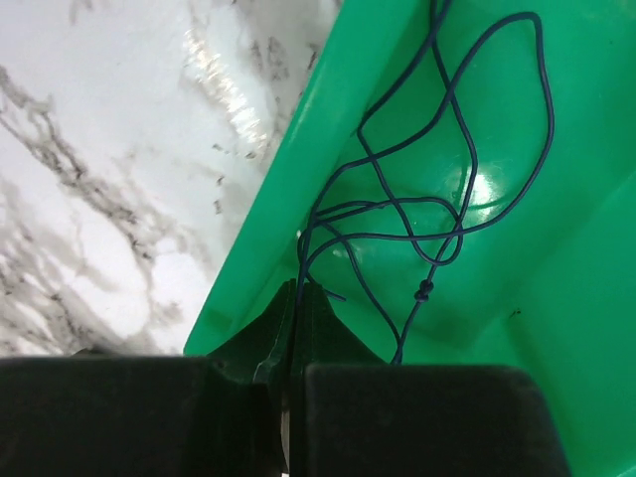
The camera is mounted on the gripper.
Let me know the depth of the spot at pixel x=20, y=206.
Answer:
about 181 millimetres
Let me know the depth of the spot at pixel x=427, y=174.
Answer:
about 146 millimetres
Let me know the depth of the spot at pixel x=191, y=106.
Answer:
about 149 millimetres
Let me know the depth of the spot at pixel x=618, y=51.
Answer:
about 118 millimetres
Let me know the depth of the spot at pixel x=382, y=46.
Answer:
about 86 millimetres
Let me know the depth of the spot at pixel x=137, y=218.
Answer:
about 176 millimetres
